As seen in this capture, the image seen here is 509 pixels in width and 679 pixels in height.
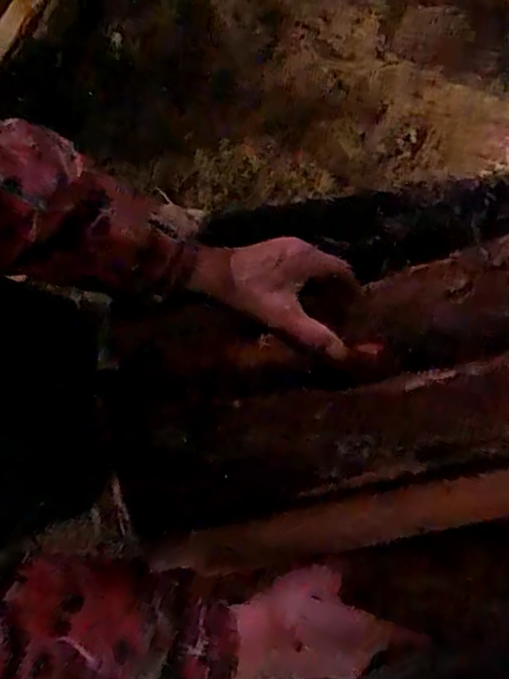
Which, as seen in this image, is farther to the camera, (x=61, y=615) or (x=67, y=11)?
(x=67, y=11)

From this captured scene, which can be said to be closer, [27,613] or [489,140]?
[27,613]

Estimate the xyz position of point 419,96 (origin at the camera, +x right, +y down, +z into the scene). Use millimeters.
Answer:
(422, -622, 1432)

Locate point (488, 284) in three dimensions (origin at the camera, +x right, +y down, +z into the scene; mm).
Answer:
(197, -47, 487)

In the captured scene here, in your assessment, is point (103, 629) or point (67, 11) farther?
point (67, 11)

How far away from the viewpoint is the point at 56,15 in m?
1.103

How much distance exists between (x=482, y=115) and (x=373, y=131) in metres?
0.287

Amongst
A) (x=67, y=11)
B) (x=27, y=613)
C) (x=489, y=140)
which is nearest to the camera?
(x=27, y=613)

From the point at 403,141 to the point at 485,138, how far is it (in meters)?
0.214

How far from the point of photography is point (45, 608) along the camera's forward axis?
0.384m

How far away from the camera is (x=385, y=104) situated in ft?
4.606

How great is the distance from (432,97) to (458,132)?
0.112 m

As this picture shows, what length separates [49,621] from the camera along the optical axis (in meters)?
0.377

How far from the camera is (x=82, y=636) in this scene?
378 mm

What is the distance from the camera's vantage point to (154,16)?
1.106 m

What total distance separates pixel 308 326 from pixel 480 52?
3.997 ft

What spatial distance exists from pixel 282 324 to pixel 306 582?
7.75 inches

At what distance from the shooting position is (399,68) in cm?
136.6

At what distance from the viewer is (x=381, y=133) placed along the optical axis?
1.447 meters

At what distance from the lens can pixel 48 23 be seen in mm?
1114

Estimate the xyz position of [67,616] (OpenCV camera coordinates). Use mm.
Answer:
(-122, 178, 385)

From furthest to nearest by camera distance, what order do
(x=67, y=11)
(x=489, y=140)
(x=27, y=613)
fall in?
(x=489, y=140)
(x=67, y=11)
(x=27, y=613)
